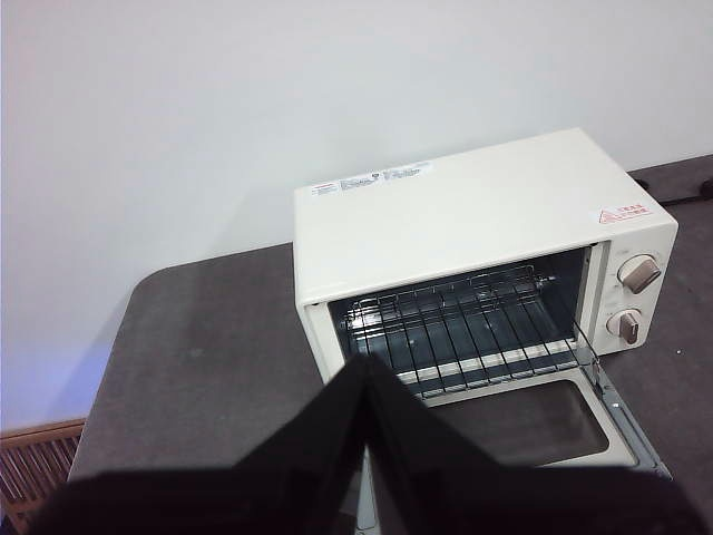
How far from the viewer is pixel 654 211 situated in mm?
475

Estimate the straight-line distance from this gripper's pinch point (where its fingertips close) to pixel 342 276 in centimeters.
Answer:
36.1

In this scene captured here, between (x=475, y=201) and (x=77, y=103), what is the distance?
0.580 meters

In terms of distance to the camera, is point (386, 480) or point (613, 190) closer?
point (386, 480)

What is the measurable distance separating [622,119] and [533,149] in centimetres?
34.1

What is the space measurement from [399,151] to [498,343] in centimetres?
37.2

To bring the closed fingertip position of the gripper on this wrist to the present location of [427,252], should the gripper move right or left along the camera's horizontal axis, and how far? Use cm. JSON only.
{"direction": "right", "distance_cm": 5.9}

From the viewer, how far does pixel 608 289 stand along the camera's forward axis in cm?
50.9

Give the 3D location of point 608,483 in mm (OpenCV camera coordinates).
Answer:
(26, 23, 54)

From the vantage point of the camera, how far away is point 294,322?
2.454 ft

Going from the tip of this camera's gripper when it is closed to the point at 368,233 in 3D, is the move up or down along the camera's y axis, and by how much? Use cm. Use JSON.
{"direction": "up", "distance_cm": 6.6}

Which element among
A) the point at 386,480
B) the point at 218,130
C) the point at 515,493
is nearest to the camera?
the point at 515,493

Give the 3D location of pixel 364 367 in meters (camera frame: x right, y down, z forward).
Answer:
(0.000, 0.023, 0.120)

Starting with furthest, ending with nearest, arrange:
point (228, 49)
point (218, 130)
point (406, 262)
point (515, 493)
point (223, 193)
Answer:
point (223, 193) → point (218, 130) → point (228, 49) → point (406, 262) → point (515, 493)

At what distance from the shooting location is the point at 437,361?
0.601 meters

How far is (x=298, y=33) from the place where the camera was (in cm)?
70.0

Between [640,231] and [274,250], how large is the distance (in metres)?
0.596

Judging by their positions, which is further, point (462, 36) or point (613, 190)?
point (462, 36)

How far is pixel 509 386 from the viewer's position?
1.913ft

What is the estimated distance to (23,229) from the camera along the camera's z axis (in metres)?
0.831

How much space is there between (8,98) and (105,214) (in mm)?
209

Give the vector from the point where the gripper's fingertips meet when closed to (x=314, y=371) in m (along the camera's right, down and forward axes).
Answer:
(-0.068, 0.108, 0.548)

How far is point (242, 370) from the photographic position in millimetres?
695

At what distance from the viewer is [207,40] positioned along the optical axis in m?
0.694

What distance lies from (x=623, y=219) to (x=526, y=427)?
246 millimetres

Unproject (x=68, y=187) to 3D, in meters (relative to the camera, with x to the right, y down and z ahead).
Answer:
(-0.466, -0.127, 0.799)

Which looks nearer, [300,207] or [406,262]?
[406,262]
